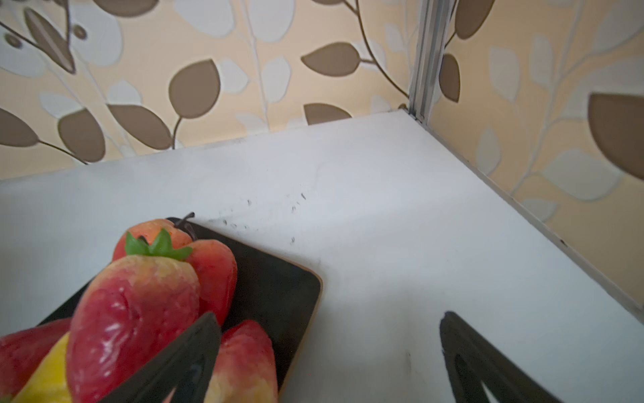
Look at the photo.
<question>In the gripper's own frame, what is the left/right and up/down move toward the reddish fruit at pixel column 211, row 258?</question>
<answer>Left: 3.5 inches, then down: 1.2 inches</answer>
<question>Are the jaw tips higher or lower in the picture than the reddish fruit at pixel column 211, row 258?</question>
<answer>Lower</answer>
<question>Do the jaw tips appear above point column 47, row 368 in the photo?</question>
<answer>Yes</answer>
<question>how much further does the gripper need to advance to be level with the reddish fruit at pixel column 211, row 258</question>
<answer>2.9 inches</answer>
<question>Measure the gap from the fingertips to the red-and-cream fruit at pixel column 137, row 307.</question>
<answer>3.6 inches</answer>
